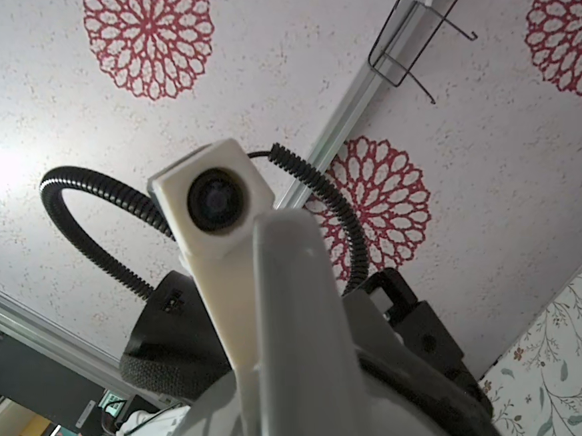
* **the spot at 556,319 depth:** 56.5 cm
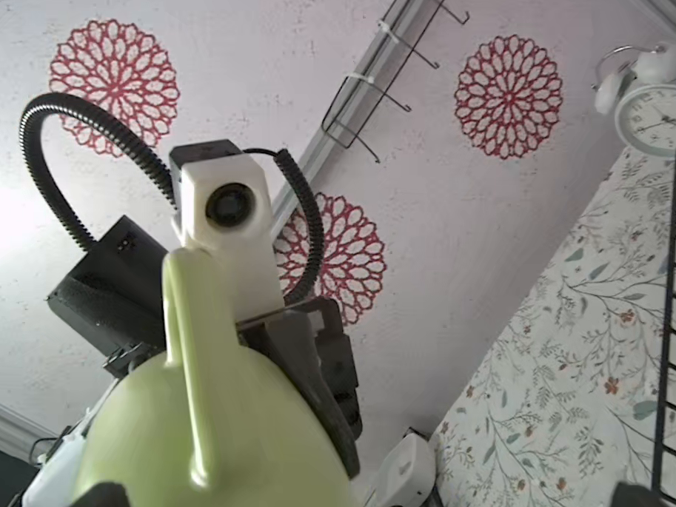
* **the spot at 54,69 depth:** 68.8 cm
